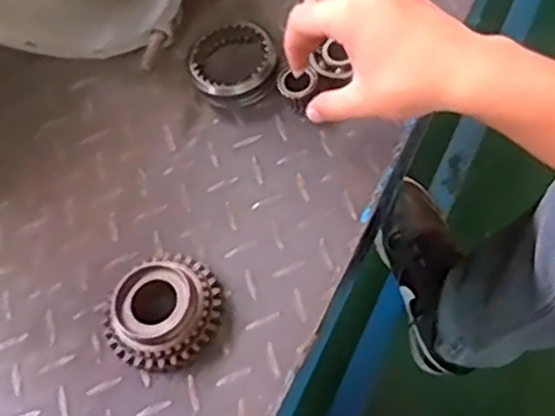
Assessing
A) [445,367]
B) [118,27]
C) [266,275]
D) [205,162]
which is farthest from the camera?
[445,367]

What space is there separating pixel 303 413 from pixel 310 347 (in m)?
0.485

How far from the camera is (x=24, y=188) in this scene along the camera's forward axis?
546 millimetres

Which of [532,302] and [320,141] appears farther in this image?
[532,302]

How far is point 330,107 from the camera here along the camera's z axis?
454 millimetres

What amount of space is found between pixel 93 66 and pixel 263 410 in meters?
0.315

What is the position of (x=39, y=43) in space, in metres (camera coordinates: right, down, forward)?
(-0.194, -0.137, 0.596)

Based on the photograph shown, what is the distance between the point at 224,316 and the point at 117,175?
0.478ft

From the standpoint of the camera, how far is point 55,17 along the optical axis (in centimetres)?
60.6

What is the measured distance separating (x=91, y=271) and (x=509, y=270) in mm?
343

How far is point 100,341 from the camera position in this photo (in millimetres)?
478

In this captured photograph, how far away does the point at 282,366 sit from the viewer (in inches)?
17.48

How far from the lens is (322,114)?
0.473 m

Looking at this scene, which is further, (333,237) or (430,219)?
(430,219)

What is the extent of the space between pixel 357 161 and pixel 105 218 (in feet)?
0.623

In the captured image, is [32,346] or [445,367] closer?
[32,346]

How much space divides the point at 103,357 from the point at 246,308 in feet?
0.329

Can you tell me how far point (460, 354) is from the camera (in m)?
0.757

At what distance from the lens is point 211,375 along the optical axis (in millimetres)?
453

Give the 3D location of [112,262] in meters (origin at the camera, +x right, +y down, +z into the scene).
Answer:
(-0.115, 0.039, 0.502)

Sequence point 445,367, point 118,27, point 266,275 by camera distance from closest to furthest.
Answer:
1. point 266,275
2. point 118,27
3. point 445,367

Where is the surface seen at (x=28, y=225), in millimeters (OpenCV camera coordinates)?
(-181, 13, 530)

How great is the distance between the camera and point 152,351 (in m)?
0.448
